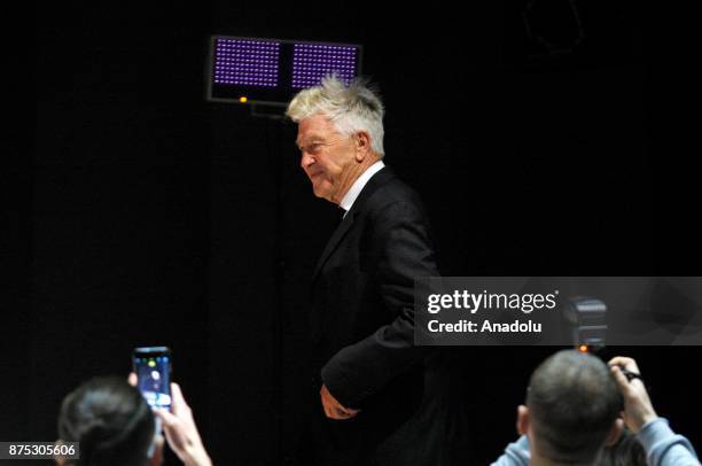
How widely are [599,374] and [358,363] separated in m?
2.13

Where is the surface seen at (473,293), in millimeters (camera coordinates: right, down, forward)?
(508, 251, 8898)

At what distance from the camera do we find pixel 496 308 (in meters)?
8.91

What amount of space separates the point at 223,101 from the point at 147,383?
3.50m

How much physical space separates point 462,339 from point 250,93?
1.41m

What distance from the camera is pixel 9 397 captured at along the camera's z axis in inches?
341

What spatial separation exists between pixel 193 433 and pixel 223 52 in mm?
4141

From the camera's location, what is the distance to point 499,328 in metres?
8.88

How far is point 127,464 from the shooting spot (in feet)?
11.5

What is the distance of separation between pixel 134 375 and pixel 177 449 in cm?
40

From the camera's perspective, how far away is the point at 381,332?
19.8ft

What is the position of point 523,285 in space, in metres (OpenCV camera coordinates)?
(0.72, 0.22, 8.92)

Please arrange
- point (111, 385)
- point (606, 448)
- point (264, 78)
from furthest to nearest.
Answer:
point (264, 78), point (606, 448), point (111, 385)

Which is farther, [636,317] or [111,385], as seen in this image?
[636,317]

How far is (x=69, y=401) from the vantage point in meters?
3.56

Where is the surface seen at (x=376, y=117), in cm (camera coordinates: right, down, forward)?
(8, -36, 671)

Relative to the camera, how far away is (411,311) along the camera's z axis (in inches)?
235

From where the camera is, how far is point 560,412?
3807 mm

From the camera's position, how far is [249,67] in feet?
26.4

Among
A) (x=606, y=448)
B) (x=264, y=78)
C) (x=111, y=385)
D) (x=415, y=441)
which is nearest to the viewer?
(x=111, y=385)

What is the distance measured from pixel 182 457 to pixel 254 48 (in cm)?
422

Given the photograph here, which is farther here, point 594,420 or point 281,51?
point 281,51
